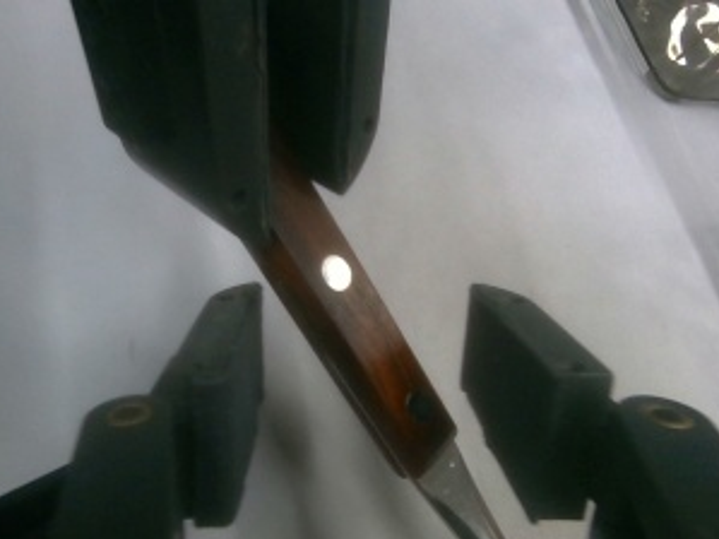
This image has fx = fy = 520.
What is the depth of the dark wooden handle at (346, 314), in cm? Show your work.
Actual size: about 1.3 cm
Edges: (309, 338), (376, 296)
Size in the image = sqrt((376 - 309)^2 + (338 - 296)^2) = 79 px
Depth = focal length * actual size / size in the image = 520 * 1.3 / 79 = 8.6 cm
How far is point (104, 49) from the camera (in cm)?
6.3
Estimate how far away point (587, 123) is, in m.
0.19
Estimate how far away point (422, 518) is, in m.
0.11
